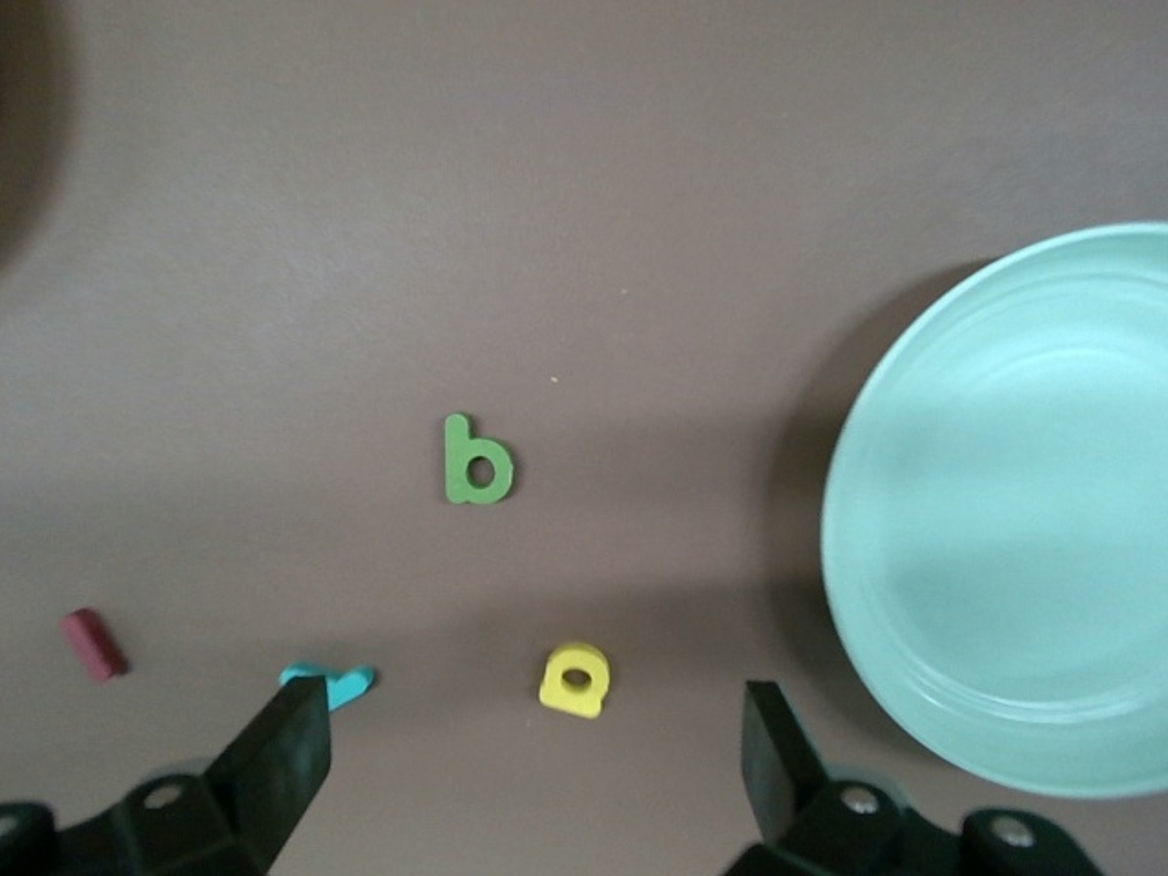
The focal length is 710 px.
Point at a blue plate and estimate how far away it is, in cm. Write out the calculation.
Position in the image: (995, 506)
Endpoints: (994, 263), (994, 778)
Size in the image = 778 − 263 = 515 px
Physical size ≈ 18.0 cm
Distance = focal length × physical size ÷ size in the image = 710 × 18.0 ÷ 515 = 24.8 cm
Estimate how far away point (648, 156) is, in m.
0.245
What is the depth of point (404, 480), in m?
0.260
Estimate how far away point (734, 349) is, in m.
0.254
